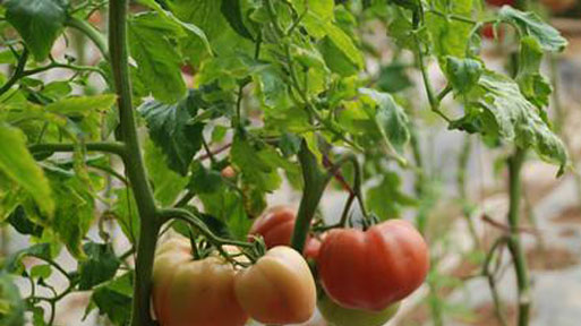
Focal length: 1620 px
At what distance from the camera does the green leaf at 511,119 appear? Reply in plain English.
The green leaf at 511,119 has a depth from the camera of 1.14 m.
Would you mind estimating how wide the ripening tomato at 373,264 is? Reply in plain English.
A gripper closing on the ripening tomato at 373,264 needs an opening of about 0.09 m.
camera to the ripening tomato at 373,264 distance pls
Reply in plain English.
The ripening tomato at 373,264 lies at roughly 1.29 m from the camera.
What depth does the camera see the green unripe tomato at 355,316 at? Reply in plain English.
The scene depth at the green unripe tomato at 355,316 is 1.35 m.
